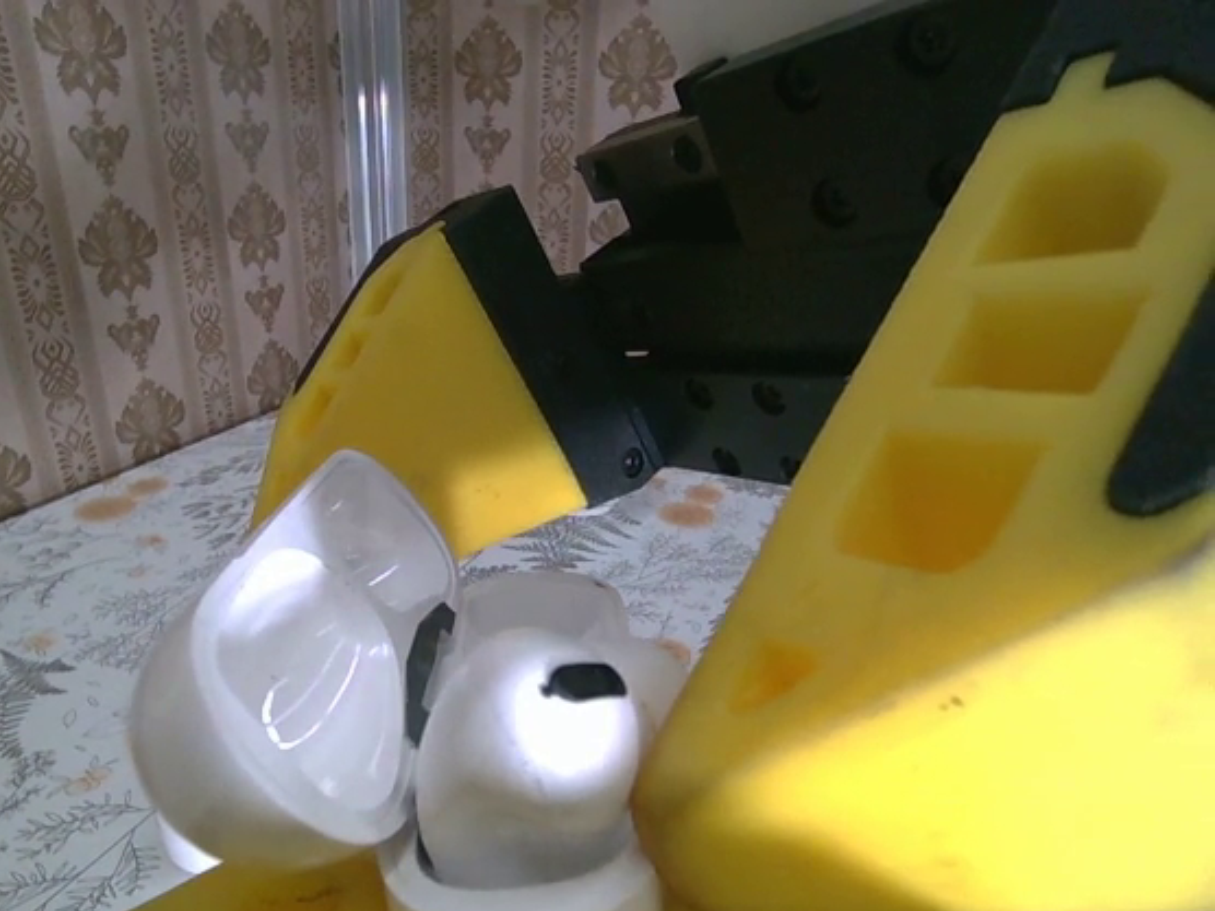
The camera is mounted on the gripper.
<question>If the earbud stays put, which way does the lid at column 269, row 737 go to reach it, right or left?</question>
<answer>right</answer>
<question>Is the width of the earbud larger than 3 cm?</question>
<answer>no</answer>
